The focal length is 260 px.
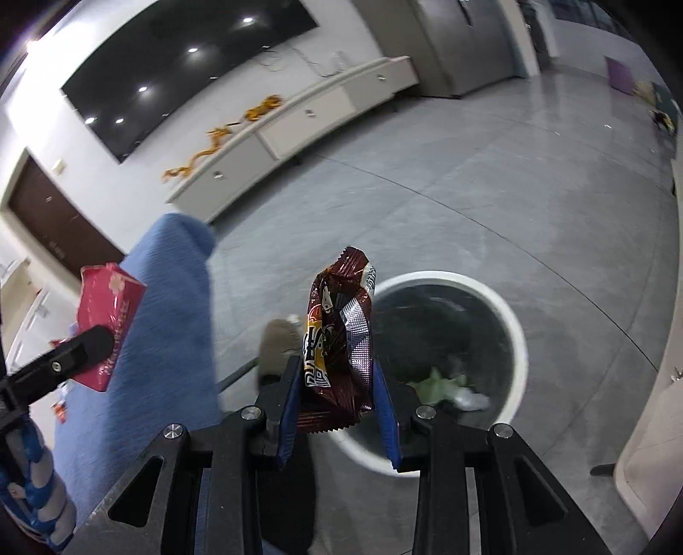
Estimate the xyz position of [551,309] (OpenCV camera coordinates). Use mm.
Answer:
(479, 29, 443)

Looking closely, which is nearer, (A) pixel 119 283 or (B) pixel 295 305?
(A) pixel 119 283

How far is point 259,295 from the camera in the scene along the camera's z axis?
3.073ft

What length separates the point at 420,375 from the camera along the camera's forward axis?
444 millimetres

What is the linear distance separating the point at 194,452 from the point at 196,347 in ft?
0.95

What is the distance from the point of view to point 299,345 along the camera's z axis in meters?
0.63

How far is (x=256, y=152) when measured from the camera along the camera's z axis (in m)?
1.28

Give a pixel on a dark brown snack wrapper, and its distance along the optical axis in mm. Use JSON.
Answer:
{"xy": [337, 337], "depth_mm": 122}

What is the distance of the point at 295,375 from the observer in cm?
10.3

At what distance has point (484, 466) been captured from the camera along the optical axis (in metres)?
0.06

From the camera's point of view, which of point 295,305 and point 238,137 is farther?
point 238,137

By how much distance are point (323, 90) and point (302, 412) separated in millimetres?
1684

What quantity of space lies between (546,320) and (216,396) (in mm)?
633

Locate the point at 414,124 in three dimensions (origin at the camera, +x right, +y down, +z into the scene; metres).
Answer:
(0.443, -1.003, 1.235)

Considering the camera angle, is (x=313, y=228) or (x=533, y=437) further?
(x=313, y=228)

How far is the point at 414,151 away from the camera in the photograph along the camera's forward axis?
3.423 feet

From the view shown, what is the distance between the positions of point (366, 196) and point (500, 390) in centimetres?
88.8

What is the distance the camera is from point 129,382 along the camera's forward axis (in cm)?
17.9
